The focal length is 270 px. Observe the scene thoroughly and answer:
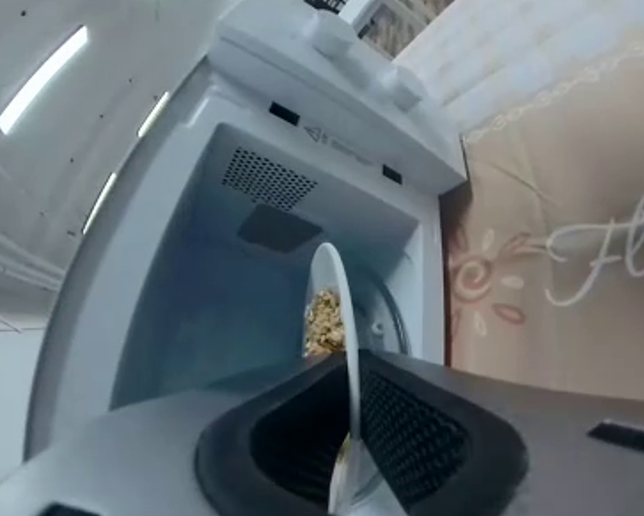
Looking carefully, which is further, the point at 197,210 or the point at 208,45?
the point at 197,210

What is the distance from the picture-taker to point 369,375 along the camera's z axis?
101 millimetres

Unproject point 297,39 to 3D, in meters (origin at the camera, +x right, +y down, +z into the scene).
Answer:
(-0.020, -0.151, 0.151)

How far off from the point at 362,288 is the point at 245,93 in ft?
0.63

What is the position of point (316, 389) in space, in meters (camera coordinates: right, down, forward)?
(-0.002, 0.046, 0.091)

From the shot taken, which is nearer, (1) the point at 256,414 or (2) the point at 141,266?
(1) the point at 256,414

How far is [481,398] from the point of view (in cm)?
6.6

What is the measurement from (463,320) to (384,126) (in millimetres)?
172

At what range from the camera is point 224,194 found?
23.0 cm

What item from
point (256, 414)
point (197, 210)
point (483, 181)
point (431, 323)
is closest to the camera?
point (256, 414)

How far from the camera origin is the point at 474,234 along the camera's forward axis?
22.1 cm

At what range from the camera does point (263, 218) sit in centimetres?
26.4

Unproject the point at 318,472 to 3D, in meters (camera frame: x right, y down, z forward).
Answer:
(-0.002, 0.078, 0.086)

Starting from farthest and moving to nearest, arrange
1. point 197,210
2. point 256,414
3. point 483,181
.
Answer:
point 197,210, point 483,181, point 256,414

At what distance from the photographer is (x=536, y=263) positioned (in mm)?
164

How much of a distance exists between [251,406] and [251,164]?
0.16 metres

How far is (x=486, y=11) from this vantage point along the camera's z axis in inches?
9.89

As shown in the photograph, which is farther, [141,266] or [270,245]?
[270,245]

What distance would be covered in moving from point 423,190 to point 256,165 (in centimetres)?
15.1

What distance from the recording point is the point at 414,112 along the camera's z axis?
0.20m

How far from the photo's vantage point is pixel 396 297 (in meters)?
0.23

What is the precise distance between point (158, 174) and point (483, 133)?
292mm

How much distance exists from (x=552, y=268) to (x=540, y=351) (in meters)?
0.06
